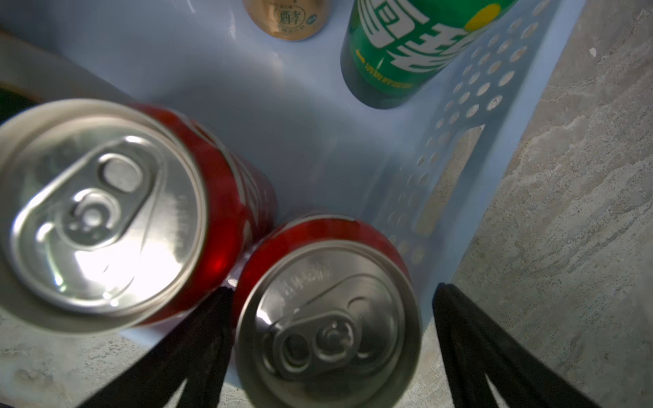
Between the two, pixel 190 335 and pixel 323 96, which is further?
pixel 323 96

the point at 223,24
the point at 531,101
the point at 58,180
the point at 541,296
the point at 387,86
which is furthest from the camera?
the point at 541,296

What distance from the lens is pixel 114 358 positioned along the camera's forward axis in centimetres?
15.6

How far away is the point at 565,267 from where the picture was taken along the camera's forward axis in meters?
0.23

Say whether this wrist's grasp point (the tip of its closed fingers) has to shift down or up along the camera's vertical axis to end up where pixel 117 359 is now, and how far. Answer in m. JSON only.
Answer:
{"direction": "down", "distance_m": 0.049}

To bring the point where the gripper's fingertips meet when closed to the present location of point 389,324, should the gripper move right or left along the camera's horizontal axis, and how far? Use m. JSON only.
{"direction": "right", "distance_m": 0.020}

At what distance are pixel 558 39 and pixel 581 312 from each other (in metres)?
0.24

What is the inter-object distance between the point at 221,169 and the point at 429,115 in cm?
18.1

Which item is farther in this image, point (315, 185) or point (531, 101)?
point (315, 185)

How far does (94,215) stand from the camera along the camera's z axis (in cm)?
6.5

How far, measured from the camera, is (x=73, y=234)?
6.3 centimetres

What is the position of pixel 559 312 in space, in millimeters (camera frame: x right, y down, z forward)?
(220, 100, 221)

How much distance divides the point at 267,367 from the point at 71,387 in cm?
17.9

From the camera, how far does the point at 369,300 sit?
0.08 metres

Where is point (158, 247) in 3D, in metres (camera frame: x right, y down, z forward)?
(-0.052, 0.013, 0.069)

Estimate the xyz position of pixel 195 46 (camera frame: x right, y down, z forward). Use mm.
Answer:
(-102, -108, 172)

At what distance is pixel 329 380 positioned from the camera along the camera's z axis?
0.08 metres

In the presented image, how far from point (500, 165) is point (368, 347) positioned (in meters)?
0.10

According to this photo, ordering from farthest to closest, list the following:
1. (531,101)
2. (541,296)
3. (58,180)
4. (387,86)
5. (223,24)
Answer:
(541,296)
(223,24)
(387,86)
(531,101)
(58,180)

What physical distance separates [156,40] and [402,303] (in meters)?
0.23

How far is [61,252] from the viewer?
6.3 cm

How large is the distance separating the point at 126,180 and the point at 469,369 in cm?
11.5

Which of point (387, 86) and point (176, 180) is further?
point (387, 86)

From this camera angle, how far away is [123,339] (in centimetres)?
15.8

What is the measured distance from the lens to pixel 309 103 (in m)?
0.18

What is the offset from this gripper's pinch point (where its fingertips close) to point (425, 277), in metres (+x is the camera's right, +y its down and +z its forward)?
(0.047, -0.015, 0.020)

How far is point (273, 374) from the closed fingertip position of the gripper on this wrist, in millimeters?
28
